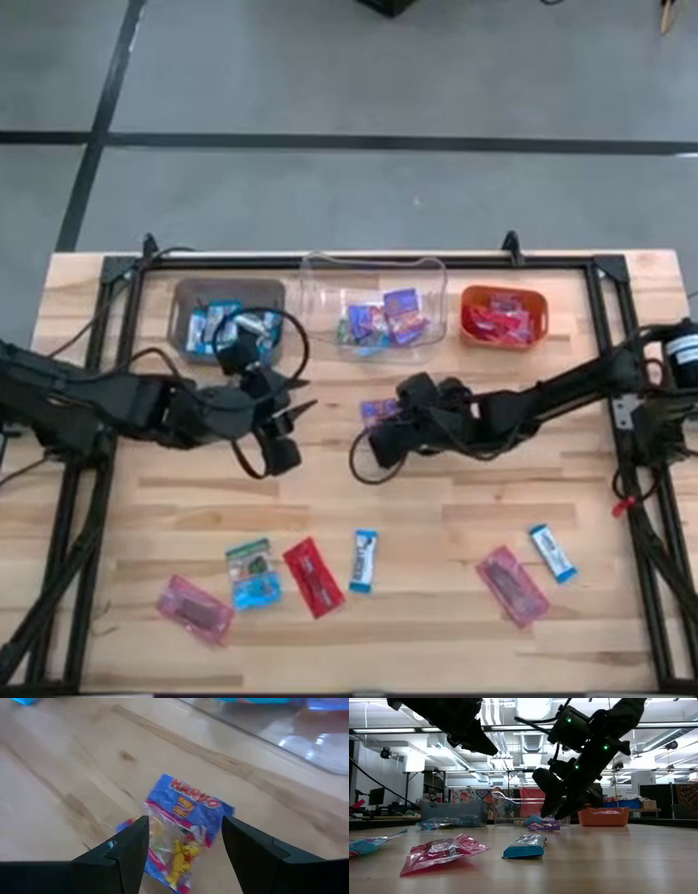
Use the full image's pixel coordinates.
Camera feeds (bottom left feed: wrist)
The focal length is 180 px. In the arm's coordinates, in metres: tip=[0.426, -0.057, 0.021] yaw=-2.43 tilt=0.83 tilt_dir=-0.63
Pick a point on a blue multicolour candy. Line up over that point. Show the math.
Blue multicolour candy: at (182, 825)
Spot straight below the gripper: (195, 830)
Gap right in the picture ≈ -0.008 m
Gap up in the picture ≈ 0.004 m
Picture right, in the arm's axes = (cos(yaw), sin(yaw)) = (cos(-2.43), sin(-2.43)) = (-0.757, -0.653)
Picture up, in the arm's axes = (-sin(yaw), cos(yaw)) = (0.653, -0.757)
Move = gap right × picture right + gap up × picture up = -0.008 × (-0.757, -0.653) + 0.004 × (0.653, -0.757) = (0.009, 0.002) m
Target = tip + move = (0.426, -0.057) + (0.009, 0.002) = (0.435, -0.055) m
Distance to move = √(0.009² + 0.002²) = 0.009 m
Lined up already (within 0.02 m)? 0.009 < 0.02, so yes
